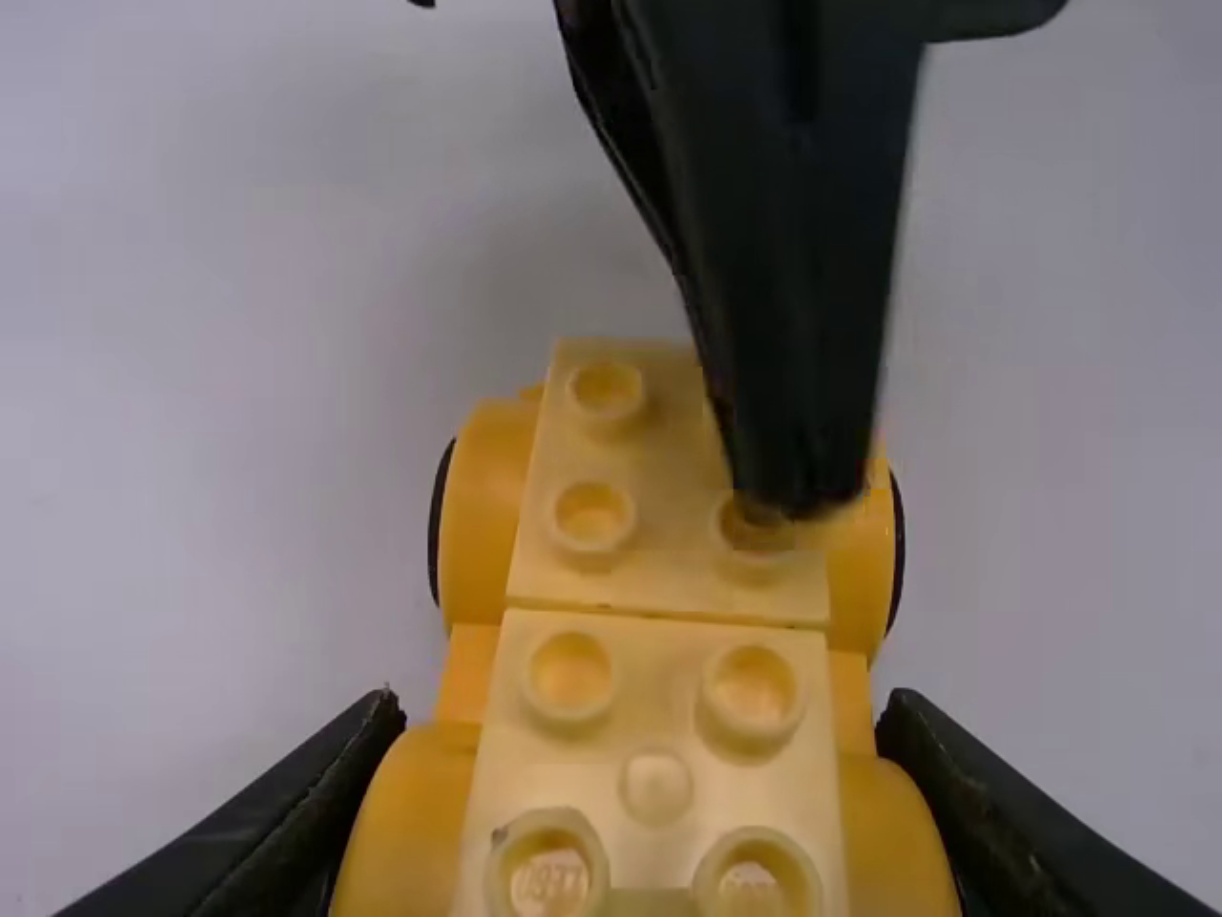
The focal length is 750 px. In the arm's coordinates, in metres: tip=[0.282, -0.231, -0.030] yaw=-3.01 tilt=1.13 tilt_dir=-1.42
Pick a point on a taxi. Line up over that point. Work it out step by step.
Taxi: at (650, 669)
Going straight down, the gripper lands at: (631, 736)
Offset right in the image ~ 0.003 m
Offset up in the image ~ -0.004 m
Image right, in the arm's axes = (cos(yaw), sin(yaw)) = (cos(-3.01), sin(-3.01)) = (-0.991, -0.131)
Image up, in the arm's axes = (-sin(yaw), cos(yaw)) = (0.131, -0.991)
Move = offset right * image right + offset up * image up = 0.003 * (-0.991, -0.131) + (-0.004) * (0.131, -0.991) = (-0.003, 0.004) m
Goal = tip + move = (0.282, -0.231) + (-0.003, 0.004) = (0.279, -0.227) m
Length of the move = sqrt((-0.003)**2 + 0.004**2) = 0.005 m
Lined up before the move (within 0.02 m)? 0.005 < 0.02, so yes
